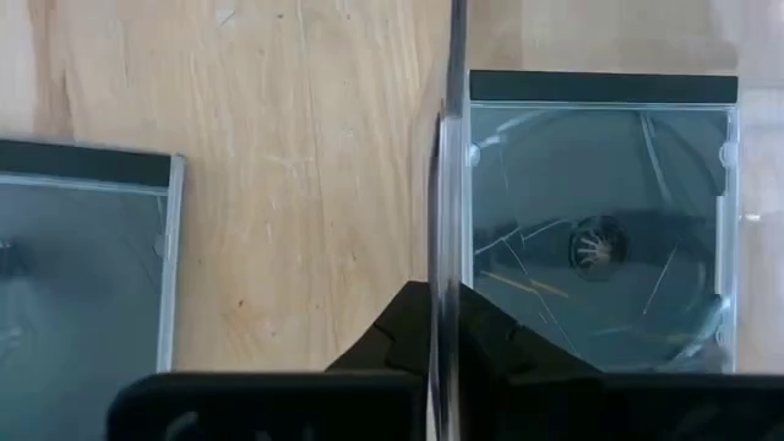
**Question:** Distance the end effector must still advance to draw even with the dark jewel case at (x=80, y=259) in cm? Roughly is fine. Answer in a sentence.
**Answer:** Along the tool axis, the dark jewel case at (x=80, y=259) sits beyond the tool tip by 4 cm.

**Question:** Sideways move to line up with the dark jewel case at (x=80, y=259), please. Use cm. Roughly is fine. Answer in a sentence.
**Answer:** With respect to the gripper tips, the lateral displacement of the dark jewel case at (x=80, y=259) is 13 cm to the left.

